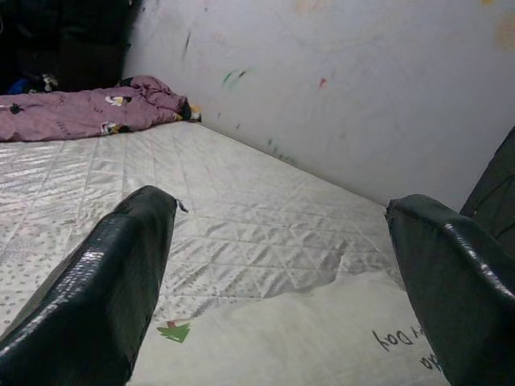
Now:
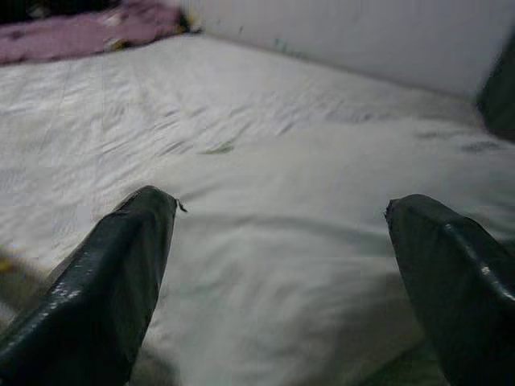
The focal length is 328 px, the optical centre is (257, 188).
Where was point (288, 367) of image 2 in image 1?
out of view
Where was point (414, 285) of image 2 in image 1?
on the gripper
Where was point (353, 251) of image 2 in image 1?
out of view
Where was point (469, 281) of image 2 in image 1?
on the gripper
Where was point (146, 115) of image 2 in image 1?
hidden
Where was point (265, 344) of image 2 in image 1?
out of view
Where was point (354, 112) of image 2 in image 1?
[333, 237]
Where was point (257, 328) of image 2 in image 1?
out of view
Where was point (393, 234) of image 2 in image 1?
on the gripper
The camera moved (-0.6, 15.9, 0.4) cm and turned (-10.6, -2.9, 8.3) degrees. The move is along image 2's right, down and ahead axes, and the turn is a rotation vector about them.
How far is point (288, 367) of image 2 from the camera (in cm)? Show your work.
In image 1: out of view, so can't triangulate
Estimated depth ≈ 21.4 cm
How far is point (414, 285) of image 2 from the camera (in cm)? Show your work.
In image 1: it moves with the camera, so can't triangulate
Estimated depth ≈ 8.7 cm
